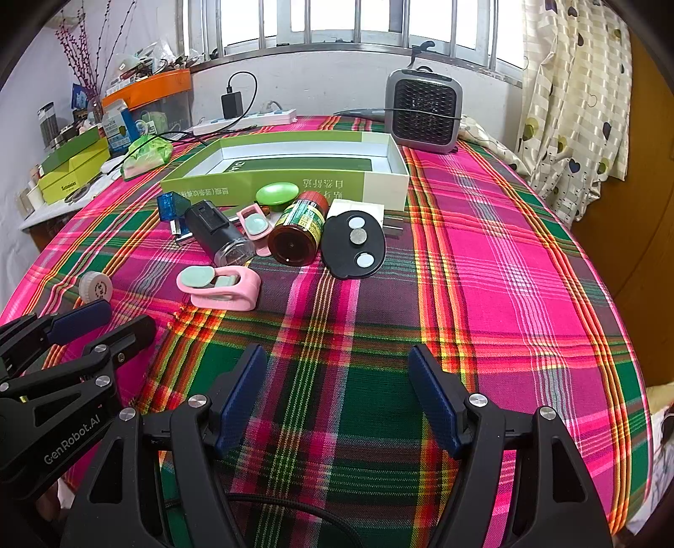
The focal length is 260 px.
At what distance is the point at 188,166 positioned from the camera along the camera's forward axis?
0.246 metres

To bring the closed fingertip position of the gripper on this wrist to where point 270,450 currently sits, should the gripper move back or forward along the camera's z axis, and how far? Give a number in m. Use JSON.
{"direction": "back", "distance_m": 0.039}

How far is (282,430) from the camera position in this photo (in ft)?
0.319

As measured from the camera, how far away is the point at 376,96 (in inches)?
23.43

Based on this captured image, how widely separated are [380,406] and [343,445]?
2.4 centimetres

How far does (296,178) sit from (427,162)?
0.677 ft

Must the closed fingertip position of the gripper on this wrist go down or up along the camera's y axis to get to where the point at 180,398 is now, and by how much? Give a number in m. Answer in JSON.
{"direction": "down", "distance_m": 0.021}

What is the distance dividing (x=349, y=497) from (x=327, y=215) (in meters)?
0.164

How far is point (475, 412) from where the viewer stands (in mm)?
65

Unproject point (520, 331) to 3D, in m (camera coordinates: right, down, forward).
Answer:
(0.115, 0.030, 0.129)

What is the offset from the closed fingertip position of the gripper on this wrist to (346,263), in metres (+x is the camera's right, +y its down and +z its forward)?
(0.006, -0.048, 0.027)

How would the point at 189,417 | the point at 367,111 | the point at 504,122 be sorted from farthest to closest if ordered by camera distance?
the point at 504,122 > the point at 367,111 > the point at 189,417

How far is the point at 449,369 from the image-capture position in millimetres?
116

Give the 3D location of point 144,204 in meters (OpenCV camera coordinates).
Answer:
(-0.239, -0.099, 0.249)

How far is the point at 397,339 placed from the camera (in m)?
0.131

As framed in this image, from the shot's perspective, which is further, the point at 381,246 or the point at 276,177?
the point at 276,177

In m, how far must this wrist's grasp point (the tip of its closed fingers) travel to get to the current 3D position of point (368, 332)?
0.020

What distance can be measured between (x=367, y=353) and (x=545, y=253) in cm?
20.1

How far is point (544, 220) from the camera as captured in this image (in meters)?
0.228

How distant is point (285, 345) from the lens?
0.128 m

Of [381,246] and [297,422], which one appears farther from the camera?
[381,246]

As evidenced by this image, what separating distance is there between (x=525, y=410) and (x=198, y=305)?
0.644 feet

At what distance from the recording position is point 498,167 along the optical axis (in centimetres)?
34.7

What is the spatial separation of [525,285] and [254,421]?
196 millimetres

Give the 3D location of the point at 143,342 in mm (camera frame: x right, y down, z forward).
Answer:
(-110, 34, 116)

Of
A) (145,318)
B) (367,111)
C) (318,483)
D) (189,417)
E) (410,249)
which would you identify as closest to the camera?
(189,417)

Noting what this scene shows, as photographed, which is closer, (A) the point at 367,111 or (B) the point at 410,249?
(B) the point at 410,249
